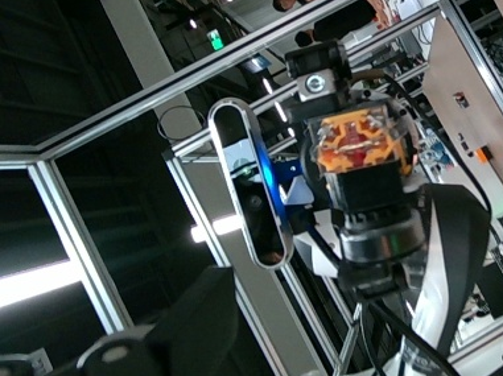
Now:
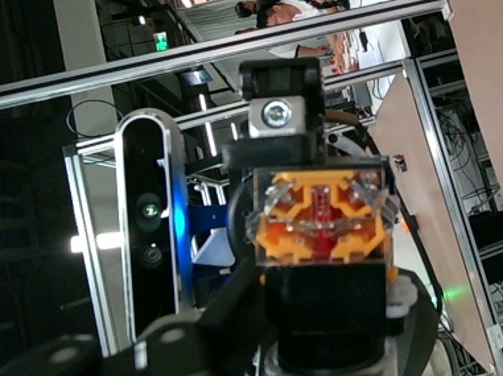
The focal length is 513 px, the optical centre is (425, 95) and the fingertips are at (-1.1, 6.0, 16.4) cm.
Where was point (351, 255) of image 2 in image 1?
[376, 160]
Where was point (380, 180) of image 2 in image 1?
[385, 112]
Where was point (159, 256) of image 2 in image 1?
[259, 201]
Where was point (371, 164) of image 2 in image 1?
[377, 103]
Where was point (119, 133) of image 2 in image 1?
[211, 120]
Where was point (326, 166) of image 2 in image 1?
[350, 110]
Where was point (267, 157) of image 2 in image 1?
[314, 111]
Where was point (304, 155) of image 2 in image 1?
[336, 105]
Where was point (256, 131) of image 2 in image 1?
[304, 97]
